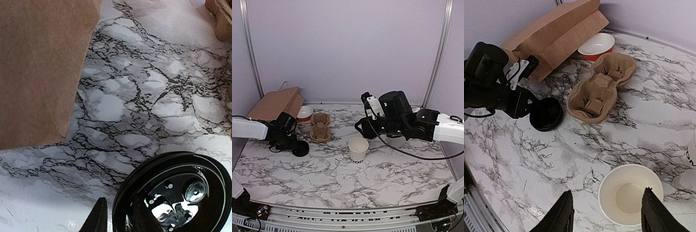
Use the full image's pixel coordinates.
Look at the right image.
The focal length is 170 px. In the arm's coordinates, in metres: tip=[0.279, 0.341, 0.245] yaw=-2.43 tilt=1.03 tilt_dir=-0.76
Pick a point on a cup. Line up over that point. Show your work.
Cup: at (631, 200)
Where the gripper would land: (625, 206)
Gap right in the image: about 0.010 m
Gap up in the image: about 0.011 m
Image right, in the arm's axes = (cos(yaw), sin(yaw)) = (cos(-2.43), sin(-2.43)) = (-0.757, -0.653)
Image up, in the arm's axes = (-sin(yaw), cos(yaw)) = (0.653, -0.757)
Move = gap right * image right + gap up * image up = 0.010 * (-0.757, -0.653) + 0.011 * (0.653, -0.757) = (0.000, -0.015) m
Goal = tip + move = (0.279, 0.341) + (0.000, -0.015) = (0.279, 0.326) m
Length of the move = sqrt(0.000^2 + (-0.015)^2) = 0.015 m
Lined up before the move (within 0.02 m)? 0.015 < 0.02, so yes
